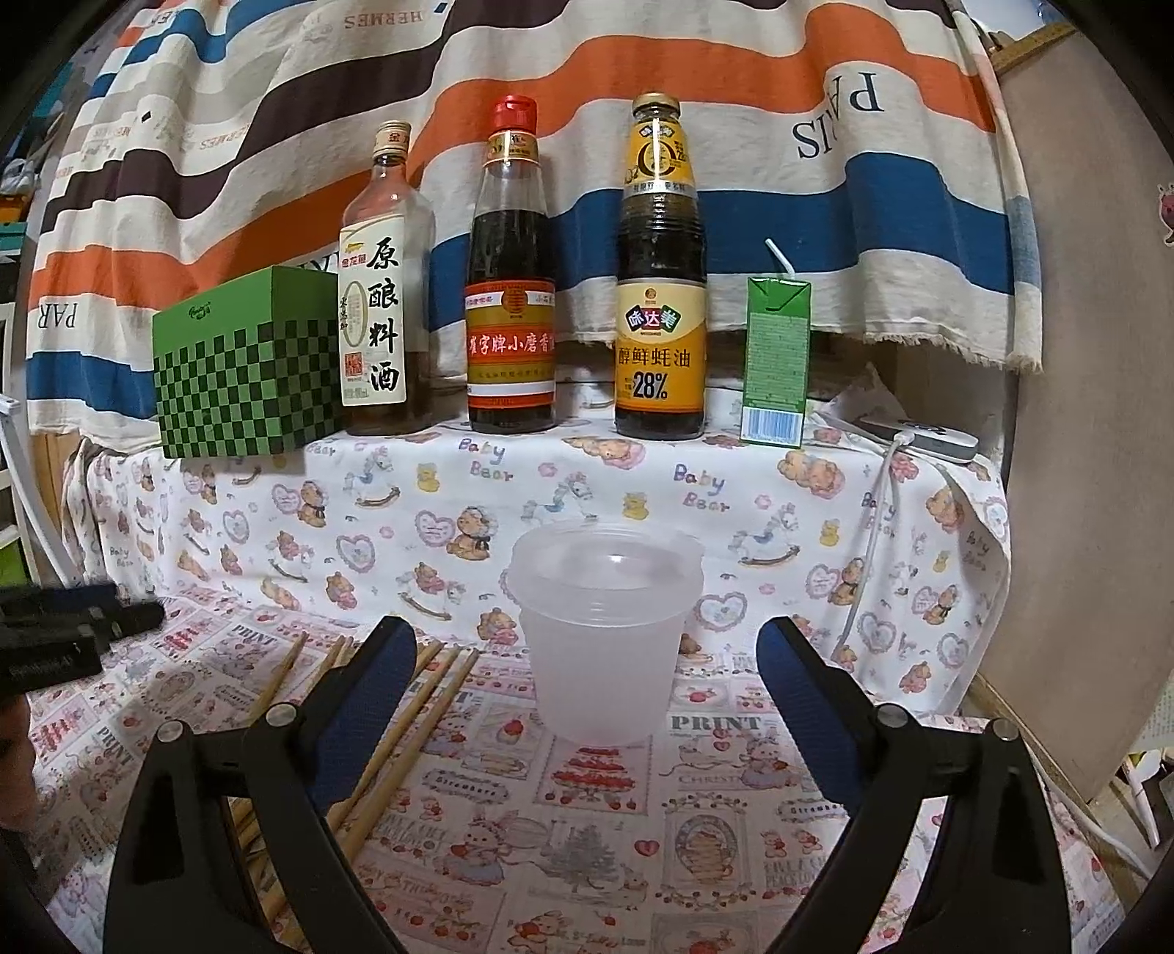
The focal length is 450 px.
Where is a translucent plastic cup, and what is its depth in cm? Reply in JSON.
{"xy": [602, 624], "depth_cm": 18.0}
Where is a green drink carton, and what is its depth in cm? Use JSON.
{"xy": [778, 360], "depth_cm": 25.0}
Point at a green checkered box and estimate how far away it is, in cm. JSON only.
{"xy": [243, 375], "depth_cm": 24.0}
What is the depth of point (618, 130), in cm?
23.8
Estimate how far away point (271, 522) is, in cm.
29.9
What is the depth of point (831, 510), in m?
0.26
